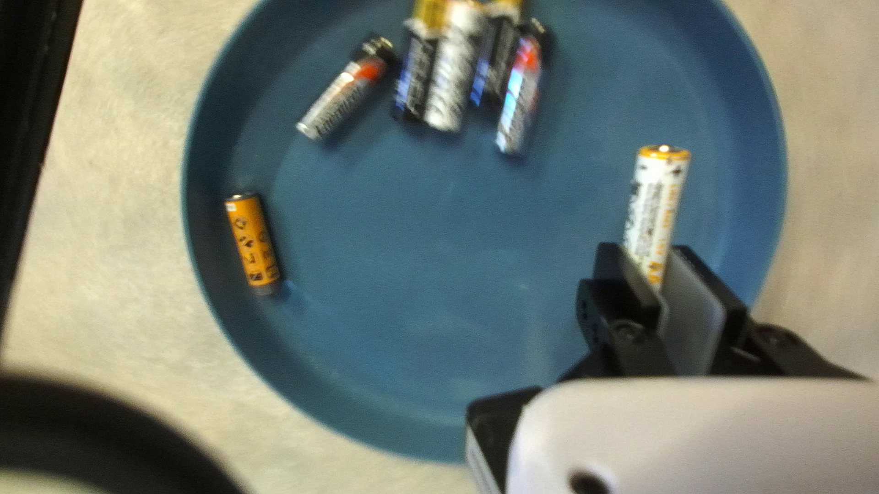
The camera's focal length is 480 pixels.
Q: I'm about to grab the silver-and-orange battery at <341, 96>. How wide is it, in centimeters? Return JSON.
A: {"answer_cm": 1.4}
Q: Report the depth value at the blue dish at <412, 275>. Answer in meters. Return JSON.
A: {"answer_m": 0.238}
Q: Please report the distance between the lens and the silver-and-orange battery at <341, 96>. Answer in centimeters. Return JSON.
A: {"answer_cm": 19.4}
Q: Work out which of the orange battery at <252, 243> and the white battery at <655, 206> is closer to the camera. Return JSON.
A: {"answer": "white battery"}
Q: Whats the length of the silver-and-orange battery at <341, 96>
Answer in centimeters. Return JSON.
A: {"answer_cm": 5.0}
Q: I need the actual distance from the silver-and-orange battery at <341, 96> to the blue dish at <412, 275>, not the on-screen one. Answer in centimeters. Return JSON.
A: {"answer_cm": 9.1}
